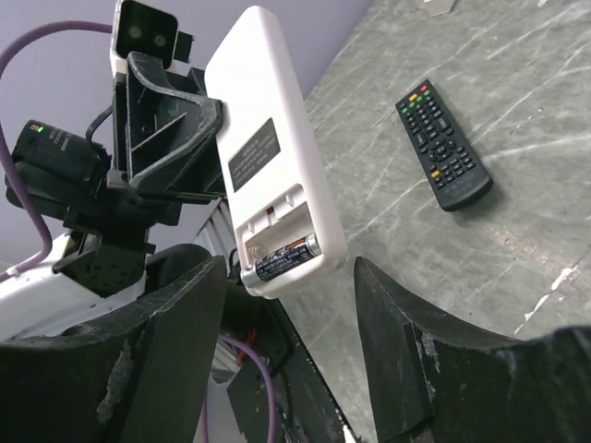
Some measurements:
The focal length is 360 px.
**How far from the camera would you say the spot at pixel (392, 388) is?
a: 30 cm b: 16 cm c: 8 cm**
c

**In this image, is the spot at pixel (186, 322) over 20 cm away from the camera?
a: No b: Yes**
a

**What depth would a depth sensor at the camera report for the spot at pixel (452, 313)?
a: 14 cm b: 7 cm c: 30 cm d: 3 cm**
c

